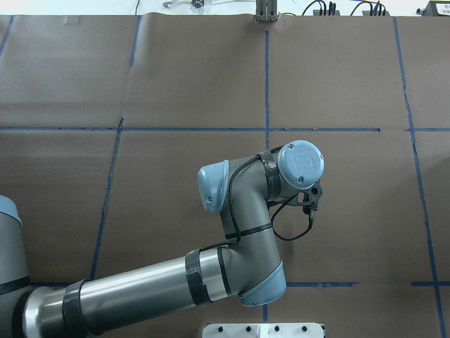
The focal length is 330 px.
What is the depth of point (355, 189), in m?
0.837
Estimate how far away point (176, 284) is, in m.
0.463
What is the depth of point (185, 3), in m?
1.200
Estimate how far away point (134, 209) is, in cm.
81.7
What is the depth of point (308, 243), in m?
0.792
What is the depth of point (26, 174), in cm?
84.7
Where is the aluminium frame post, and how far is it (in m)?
(266, 10), 0.991 m
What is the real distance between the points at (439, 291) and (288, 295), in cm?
35.0
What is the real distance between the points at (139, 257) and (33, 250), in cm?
25.2
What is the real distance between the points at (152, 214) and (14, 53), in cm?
68.0
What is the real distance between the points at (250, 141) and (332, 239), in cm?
33.4
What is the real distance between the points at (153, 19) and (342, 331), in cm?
102.4
